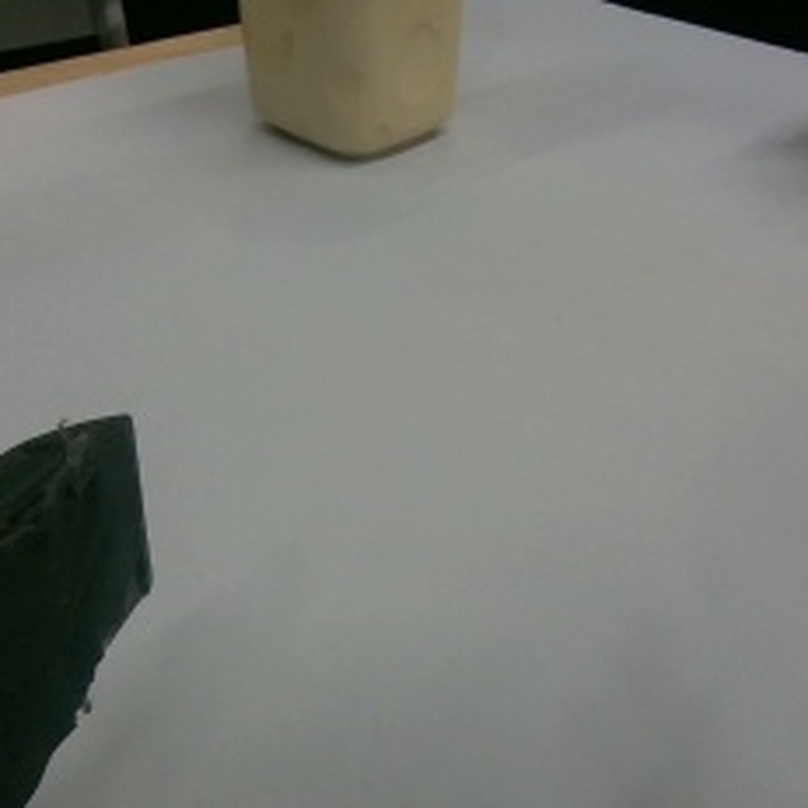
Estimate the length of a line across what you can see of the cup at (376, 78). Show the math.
True size ≈ 9.8 cm
Edges: (250, 78), (456, 78)
Size in pixels = 456 − 250 = 206 px
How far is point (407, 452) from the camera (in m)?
0.216
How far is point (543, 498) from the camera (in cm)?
20.6
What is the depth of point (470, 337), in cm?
26.0
